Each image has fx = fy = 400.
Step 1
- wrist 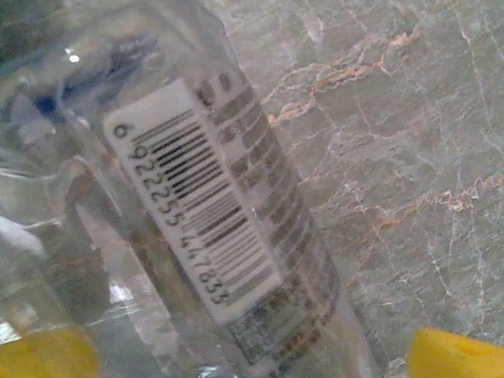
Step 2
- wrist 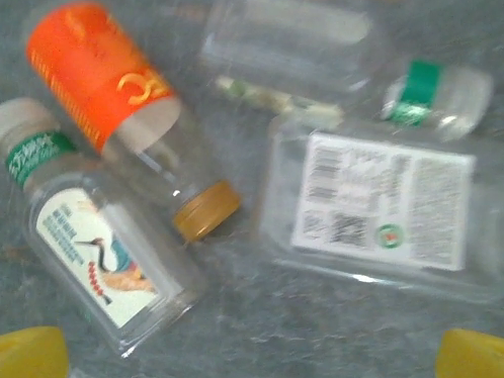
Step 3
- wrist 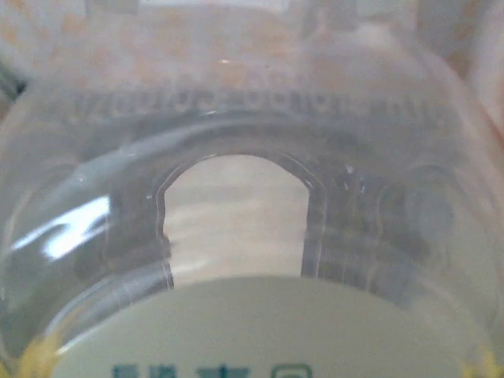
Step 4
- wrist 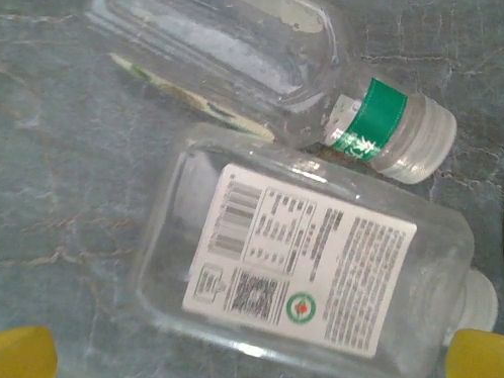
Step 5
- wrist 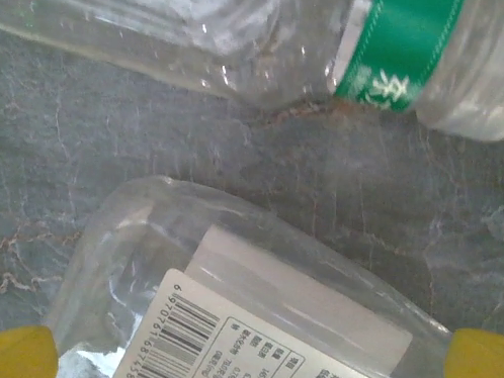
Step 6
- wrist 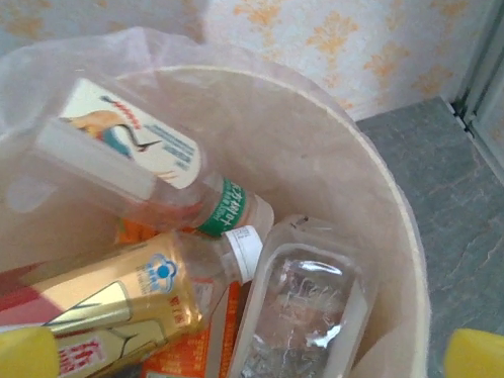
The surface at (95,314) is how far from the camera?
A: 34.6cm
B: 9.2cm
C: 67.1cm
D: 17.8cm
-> D: 17.8cm
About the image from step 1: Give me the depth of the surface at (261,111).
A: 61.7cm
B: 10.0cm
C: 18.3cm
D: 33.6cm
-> B: 10.0cm
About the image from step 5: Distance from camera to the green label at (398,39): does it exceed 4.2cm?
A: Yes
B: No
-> A: Yes
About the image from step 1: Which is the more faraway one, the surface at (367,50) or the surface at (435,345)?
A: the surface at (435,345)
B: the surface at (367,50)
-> B: the surface at (367,50)
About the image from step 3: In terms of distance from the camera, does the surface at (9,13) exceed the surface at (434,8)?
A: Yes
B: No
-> A: Yes
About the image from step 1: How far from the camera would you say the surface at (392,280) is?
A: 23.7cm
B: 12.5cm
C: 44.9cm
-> B: 12.5cm
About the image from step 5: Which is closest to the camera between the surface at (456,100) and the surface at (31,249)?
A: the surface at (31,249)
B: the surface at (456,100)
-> B: the surface at (456,100)
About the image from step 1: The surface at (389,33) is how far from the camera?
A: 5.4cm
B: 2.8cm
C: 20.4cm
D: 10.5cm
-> D: 10.5cm
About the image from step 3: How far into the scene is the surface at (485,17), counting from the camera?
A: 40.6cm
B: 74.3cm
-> A: 40.6cm
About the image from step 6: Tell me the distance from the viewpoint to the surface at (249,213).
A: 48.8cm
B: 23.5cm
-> B: 23.5cm
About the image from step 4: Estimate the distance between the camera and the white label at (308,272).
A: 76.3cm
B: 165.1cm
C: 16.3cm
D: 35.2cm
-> C: 16.3cm
